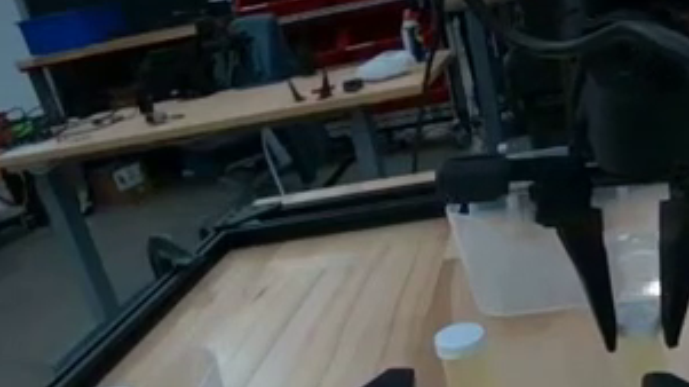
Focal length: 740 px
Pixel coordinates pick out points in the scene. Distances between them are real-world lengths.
Checking: how far is point x=321, y=230 from point x=468, y=342? about 0.442 m
Checking: how far is point x=339, y=204 from point x=477, y=319? about 0.338 m
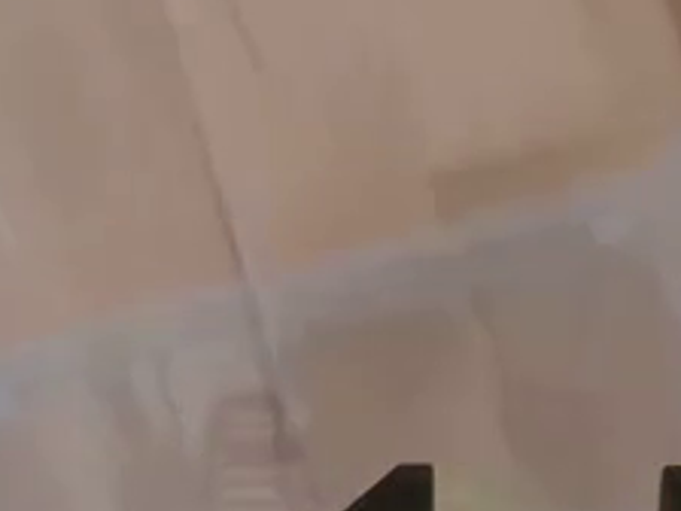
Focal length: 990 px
Checking: how far is point x=579, y=19 from point x=305, y=269? about 0.085 m
Checking: how far is point x=399, y=448 from point x=387, y=80? about 0.084 m
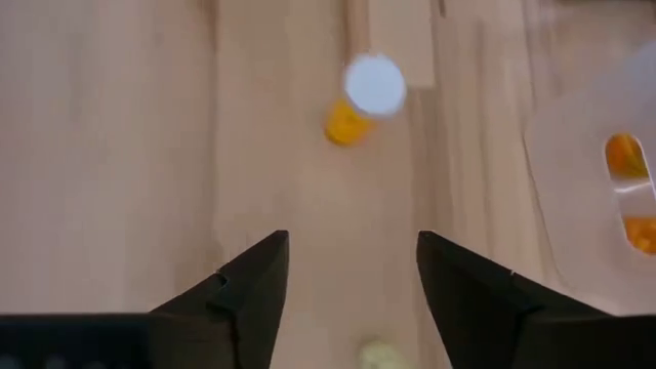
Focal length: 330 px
Checking: how far is point x=247, y=49 from point x=46, y=99? about 0.107 m
Checking: how far is point x=530, y=296 from point x=157, y=103? about 0.189 m
